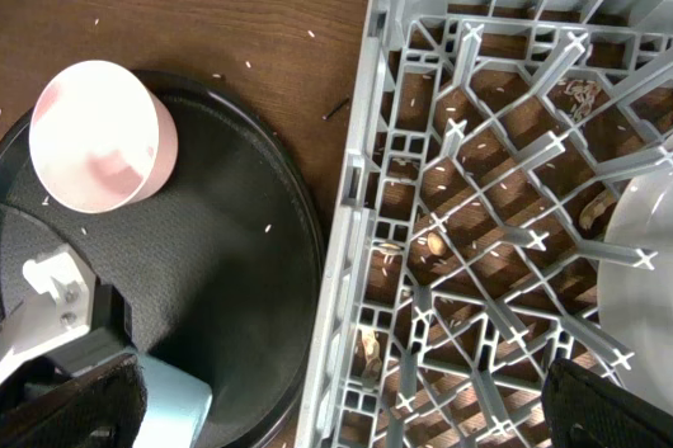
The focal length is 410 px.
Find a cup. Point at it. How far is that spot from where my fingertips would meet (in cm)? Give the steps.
Where the fingertips would meet: at (337, 379), depth ~ 9.5 cm
Cup: at (103, 135), depth ~ 36.3 cm
Forward = object depth - fingertip depth = 36.3 - 9.5 = 26.8 cm
Right of the fingertips ~ -20.8 cm
Down from the fingertips ~ -11.7 cm
Distance = sqrt(forward**2 + right**2 + down**2) = sqrt(26.8**2 + (-20.8)**2 + (-11.7)**2) = 35.9 cm
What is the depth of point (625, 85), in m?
0.26
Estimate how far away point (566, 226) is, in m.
0.29
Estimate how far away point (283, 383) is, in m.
0.34
